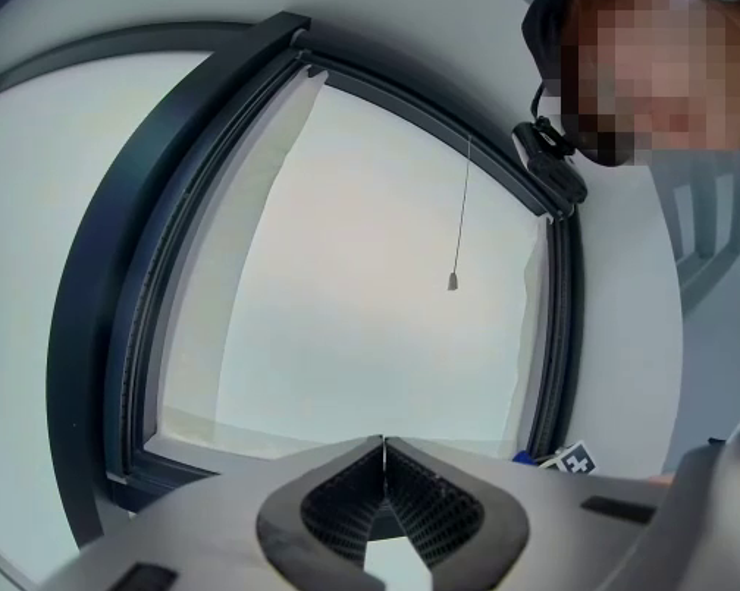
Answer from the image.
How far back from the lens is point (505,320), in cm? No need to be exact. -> 47 cm
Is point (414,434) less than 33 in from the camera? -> yes
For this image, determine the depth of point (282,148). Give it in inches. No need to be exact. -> 14 in
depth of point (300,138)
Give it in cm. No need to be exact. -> 37 cm
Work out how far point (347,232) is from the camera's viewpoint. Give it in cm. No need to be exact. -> 37 cm
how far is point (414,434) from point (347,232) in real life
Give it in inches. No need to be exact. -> 15 in
